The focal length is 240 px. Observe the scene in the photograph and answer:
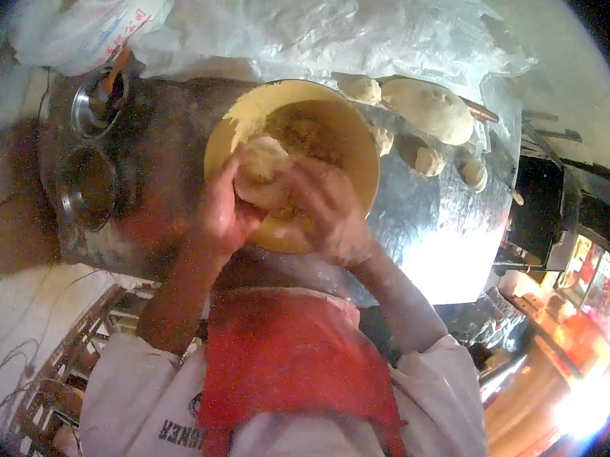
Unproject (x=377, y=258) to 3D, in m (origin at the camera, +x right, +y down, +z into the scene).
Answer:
(0.098, 0.040, 0.304)

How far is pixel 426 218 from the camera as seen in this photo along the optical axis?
1.693 feet

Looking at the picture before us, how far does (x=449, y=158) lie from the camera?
48.2 cm

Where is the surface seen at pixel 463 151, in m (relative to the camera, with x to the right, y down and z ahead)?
(0.410, -0.197, 0.479)

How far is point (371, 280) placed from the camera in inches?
12.01

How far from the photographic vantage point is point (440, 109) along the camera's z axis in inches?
14.73

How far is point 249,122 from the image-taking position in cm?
36.1

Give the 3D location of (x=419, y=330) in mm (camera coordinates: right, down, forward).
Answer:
(177, 153, 303)

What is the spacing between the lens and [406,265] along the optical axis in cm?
54.6

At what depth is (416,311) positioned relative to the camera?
307mm

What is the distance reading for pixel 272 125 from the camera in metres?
0.388

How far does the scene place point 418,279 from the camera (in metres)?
0.568
